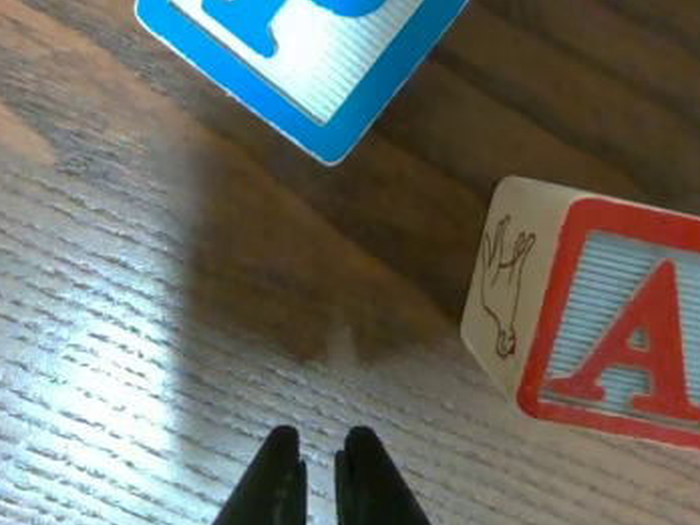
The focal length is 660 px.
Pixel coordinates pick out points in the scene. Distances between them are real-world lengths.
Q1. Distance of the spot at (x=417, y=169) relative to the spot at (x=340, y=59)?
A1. 3.7 centimeters

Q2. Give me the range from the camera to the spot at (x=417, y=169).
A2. 10.7 centimeters

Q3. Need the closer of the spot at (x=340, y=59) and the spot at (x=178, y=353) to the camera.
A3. The spot at (x=340, y=59)

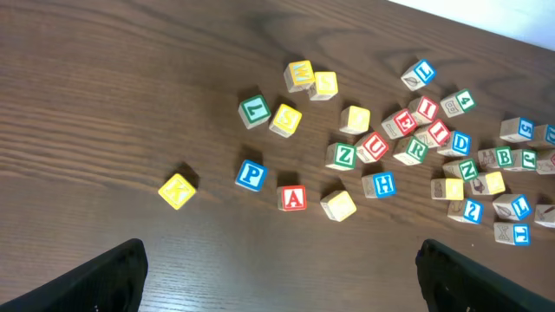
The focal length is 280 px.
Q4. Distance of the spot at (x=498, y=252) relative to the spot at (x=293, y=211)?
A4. 34.1 centimeters

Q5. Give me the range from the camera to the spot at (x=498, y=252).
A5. 43.9 centimeters

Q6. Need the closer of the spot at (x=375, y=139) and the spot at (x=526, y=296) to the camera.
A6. The spot at (x=526, y=296)

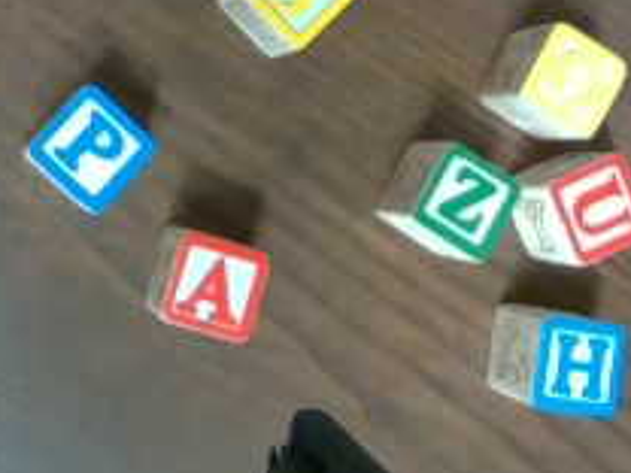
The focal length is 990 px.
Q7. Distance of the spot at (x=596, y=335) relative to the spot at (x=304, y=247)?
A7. 9.8 centimeters

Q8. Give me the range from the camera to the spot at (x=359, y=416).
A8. 36.9 centimeters

